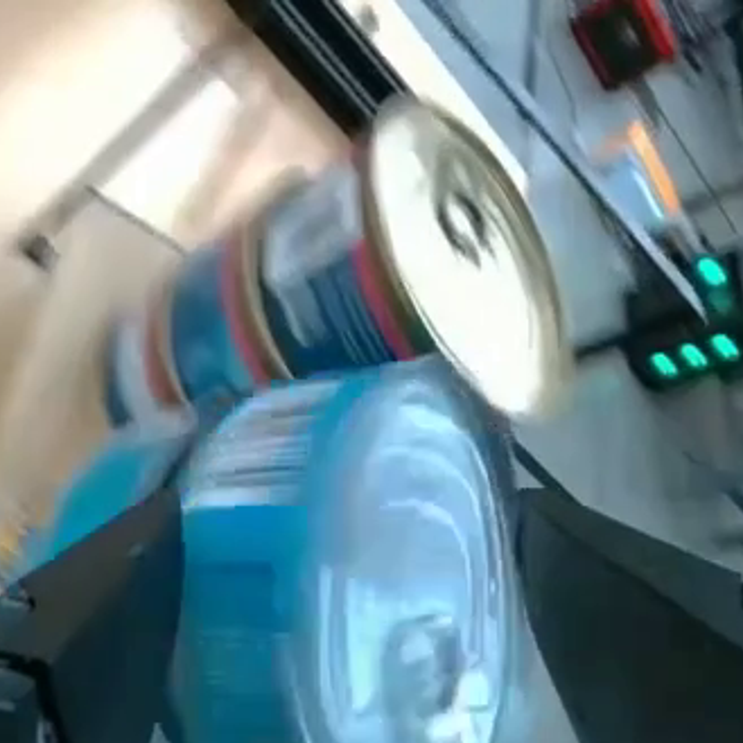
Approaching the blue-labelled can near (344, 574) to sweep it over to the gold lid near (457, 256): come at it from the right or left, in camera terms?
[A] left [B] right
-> [A] left
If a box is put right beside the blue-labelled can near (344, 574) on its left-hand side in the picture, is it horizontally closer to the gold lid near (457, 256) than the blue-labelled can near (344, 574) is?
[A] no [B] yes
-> [A] no
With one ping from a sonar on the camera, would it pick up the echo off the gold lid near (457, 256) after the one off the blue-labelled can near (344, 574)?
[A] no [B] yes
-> [B] yes
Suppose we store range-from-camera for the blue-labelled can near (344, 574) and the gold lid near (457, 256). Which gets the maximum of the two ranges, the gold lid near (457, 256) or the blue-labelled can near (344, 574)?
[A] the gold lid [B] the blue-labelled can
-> [A] the gold lid
